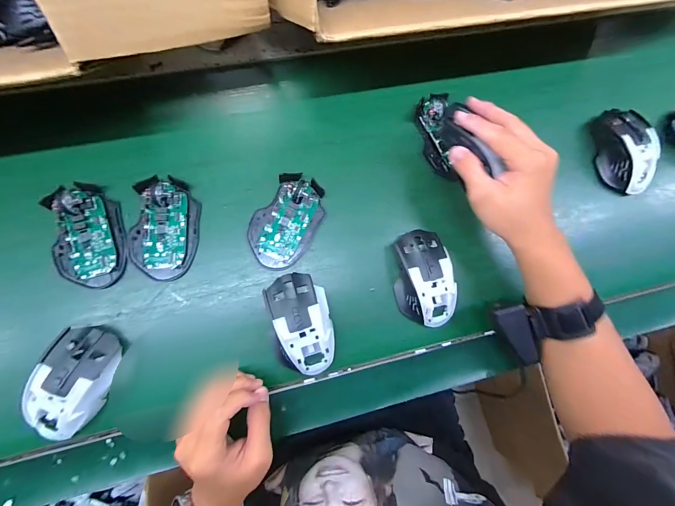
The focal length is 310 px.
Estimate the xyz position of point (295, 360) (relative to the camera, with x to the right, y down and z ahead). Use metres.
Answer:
(-0.046, 0.117, 0.332)

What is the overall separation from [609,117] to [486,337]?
343 millimetres

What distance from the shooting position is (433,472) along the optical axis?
0.333 meters

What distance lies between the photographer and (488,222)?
1.044 feet

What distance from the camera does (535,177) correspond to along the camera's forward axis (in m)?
0.293

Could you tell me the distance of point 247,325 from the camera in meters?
0.352

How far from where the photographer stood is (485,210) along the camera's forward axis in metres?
0.314

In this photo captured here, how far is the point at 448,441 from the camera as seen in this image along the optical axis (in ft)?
1.702

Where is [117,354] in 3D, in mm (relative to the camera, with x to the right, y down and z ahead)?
(-233, 108, 324)

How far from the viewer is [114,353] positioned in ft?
1.051

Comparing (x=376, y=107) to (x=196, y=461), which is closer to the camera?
(x=196, y=461)

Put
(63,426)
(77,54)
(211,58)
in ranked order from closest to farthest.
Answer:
(77,54)
(63,426)
(211,58)

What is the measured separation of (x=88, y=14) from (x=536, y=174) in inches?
15.40

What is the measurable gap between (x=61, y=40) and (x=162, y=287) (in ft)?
0.750

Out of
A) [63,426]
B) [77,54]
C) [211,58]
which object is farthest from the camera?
[211,58]

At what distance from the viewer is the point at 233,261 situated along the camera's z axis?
1.176 ft

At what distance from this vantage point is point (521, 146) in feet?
0.965

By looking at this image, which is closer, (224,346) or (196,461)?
(196,461)

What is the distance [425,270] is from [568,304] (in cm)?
14.2

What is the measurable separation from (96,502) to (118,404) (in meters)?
0.385

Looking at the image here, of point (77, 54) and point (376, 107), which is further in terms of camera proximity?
point (376, 107)

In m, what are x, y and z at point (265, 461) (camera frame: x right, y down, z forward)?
(-0.068, 0.197, 0.288)

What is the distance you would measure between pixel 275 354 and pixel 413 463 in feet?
0.653
